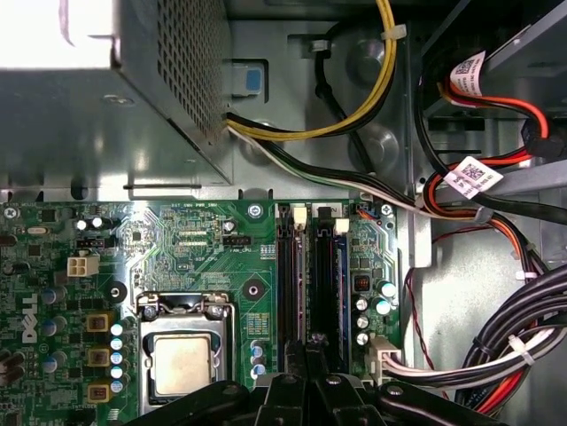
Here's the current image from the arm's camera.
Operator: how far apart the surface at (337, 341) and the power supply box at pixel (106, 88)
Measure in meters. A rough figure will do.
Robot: ~0.16 m
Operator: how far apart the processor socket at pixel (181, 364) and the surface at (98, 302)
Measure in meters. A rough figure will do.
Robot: ~0.06 m
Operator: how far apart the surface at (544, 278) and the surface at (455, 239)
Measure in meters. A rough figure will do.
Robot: ~0.07 m
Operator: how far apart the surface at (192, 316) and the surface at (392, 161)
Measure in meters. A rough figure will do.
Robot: ~0.14 m
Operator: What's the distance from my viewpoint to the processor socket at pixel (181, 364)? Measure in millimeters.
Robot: ~185 mm
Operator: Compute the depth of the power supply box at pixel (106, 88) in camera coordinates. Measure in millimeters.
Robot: ~60 mm
